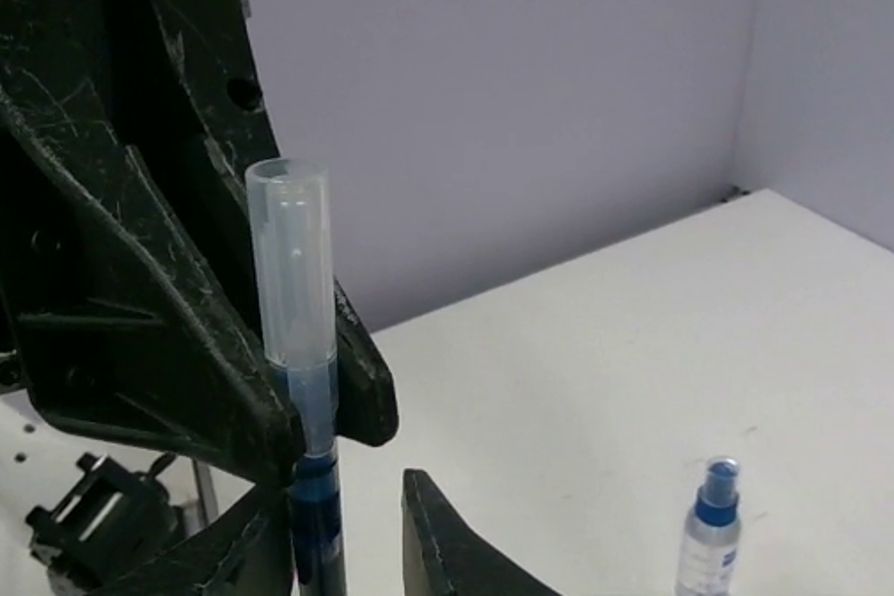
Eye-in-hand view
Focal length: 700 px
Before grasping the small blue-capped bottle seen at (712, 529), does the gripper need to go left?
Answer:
no
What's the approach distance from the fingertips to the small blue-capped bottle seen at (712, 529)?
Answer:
around 12.1 cm
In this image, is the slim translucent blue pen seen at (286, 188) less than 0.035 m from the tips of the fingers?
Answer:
no
